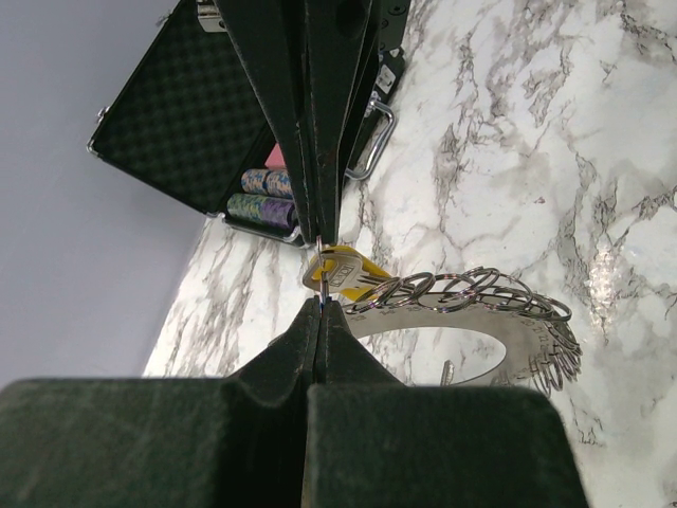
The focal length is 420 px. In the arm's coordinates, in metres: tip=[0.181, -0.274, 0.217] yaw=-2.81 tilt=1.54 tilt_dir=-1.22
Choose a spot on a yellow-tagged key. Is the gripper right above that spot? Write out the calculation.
Yellow-tagged key: at (342, 259)
Spot straight below the gripper: (532, 427)
Offset right in the image ≈ 0.010 m (measured parallel to the ground, though from here the point appears left of the landing spot)
Offset up in the image ≈ 0.017 m
Image right, in the arm's axes = (cos(yaw), sin(yaw)) = (cos(-2.81), sin(-2.81)) = (-0.946, -0.326)
Image up, in the arm's axes = (-sin(yaw), cos(yaw)) = (0.326, -0.946)
Move = offset right · image right + offset up · image up = 0.010 · (-0.946, -0.326) + 0.017 · (0.326, -0.946) = (-0.004, -0.019) m
Goal = tip + move = (0.181, -0.274) + (-0.004, -0.019) = (0.177, -0.293) m
Length of the move = √((-0.004)² + (-0.019)²) = 0.019 m
Lined up (within 0.02 m)? 0.019 < 0.02, so yes
